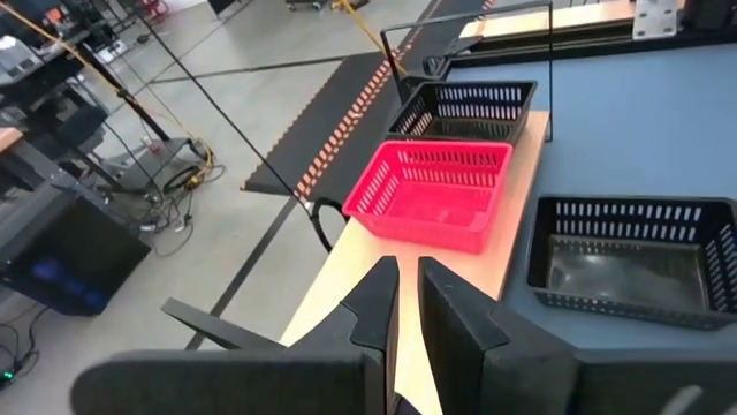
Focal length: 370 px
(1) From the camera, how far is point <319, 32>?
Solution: roughly 134.9 in
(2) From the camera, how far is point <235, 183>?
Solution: roughly 89.8 in
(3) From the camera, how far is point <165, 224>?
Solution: roughly 89.3 in
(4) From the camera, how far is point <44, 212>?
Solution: roughly 69.9 in
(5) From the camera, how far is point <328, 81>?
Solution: roughly 107.3 in
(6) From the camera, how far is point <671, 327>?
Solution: roughly 12.1 in
